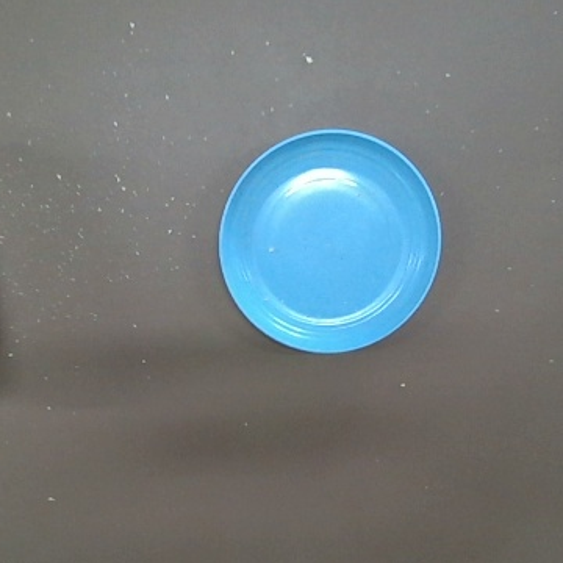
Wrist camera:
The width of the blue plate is 7.8 inches.
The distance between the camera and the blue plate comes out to 21.8 inches.
